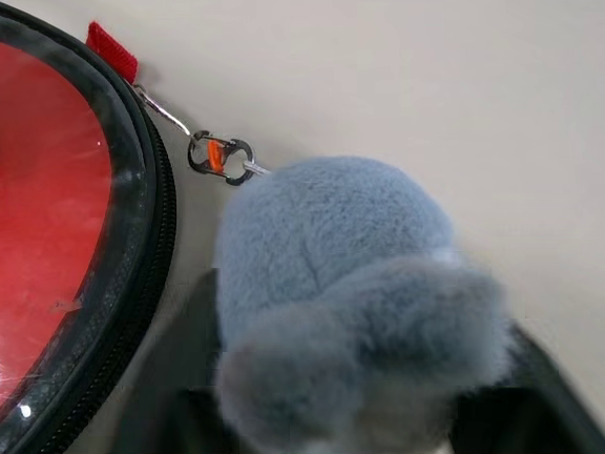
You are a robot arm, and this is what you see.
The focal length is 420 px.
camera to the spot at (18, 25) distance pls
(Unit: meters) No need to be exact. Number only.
0.16

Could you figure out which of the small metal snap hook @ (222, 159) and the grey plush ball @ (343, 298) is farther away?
small metal snap hook

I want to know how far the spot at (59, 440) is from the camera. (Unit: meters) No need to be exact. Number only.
0.11

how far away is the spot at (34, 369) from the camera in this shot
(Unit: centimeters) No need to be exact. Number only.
11

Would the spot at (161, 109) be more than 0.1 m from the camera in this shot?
Yes.

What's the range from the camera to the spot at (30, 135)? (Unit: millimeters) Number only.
145

